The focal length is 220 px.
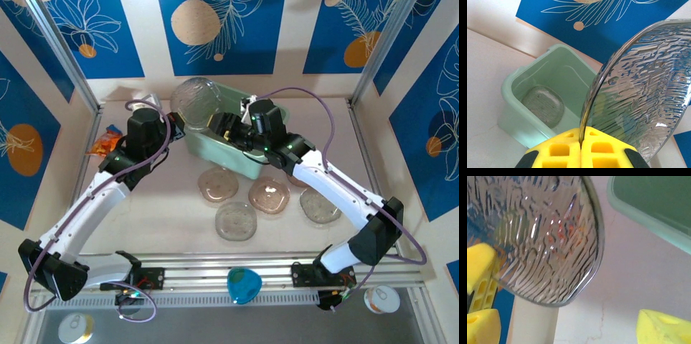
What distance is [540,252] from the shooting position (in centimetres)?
13.3

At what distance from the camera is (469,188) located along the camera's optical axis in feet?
0.462

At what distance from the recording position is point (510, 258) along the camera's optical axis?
0.515 ft

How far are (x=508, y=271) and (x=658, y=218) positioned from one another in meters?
0.202

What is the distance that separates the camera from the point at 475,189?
14.0 centimetres

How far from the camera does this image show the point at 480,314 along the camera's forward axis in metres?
0.084

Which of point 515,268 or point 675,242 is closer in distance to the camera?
point 515,268

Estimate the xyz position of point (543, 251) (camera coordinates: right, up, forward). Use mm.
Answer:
(-22, 5, 132)

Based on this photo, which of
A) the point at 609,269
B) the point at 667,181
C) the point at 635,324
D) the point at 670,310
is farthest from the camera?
the point at 609,269

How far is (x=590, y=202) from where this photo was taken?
94 mm

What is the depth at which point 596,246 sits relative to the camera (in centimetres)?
10.5

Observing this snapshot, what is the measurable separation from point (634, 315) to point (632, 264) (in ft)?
0.348

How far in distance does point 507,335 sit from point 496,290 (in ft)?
1.780

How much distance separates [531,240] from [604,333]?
17.40 inches

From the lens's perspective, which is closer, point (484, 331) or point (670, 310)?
point (484, 331)

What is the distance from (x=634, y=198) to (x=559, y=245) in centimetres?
22.6

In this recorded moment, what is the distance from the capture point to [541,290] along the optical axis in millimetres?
145

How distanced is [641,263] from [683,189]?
0.177 meters

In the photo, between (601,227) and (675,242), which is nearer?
(601,227)

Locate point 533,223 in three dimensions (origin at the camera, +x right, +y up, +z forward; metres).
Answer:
(-0.027, 0.022, 0.128)

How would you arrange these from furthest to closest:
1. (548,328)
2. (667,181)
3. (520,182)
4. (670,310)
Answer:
(548,328)
(670,310)
(667,181)
(520,182)

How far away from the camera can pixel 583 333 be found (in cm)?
58.8

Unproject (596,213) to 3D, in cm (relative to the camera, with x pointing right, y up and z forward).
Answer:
(0.8, 2.0, 9.5)
